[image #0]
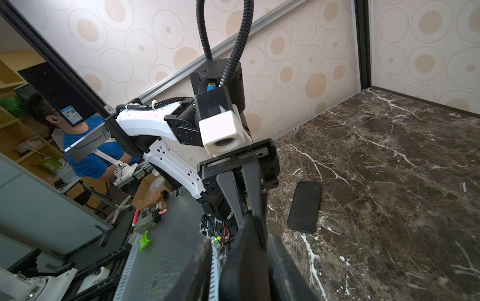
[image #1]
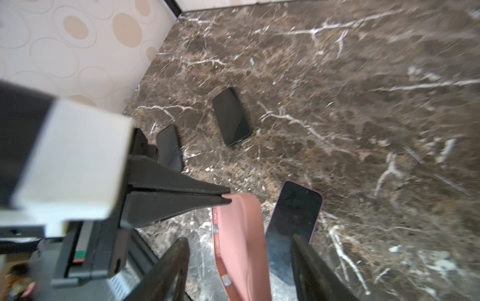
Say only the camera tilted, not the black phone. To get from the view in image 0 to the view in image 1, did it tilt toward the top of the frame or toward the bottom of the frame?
Toward the bottom of the frame.
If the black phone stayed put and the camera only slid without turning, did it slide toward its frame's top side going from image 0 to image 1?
No.
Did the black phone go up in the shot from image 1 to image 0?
No.
